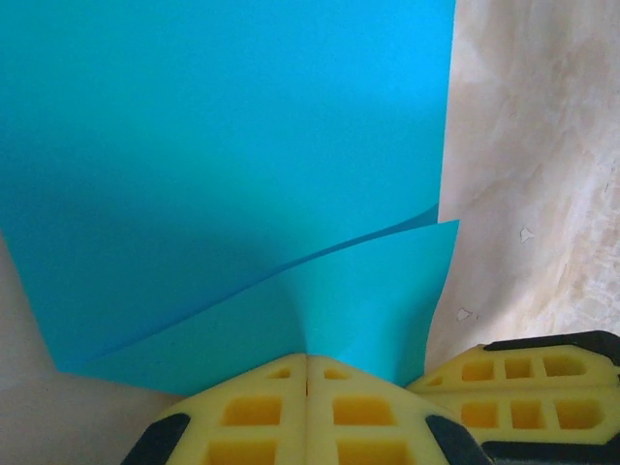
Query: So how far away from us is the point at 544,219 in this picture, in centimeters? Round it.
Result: Approximately 18 centimeters
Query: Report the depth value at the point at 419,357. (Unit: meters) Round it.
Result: Approximately 0.13 meters
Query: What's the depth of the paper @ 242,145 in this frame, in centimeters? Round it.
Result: Approximately 7 centimeters
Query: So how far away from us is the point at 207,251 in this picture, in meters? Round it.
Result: Approximately 0.07 meters
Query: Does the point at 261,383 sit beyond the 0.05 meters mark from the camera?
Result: Yes
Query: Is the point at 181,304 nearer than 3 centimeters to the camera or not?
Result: No
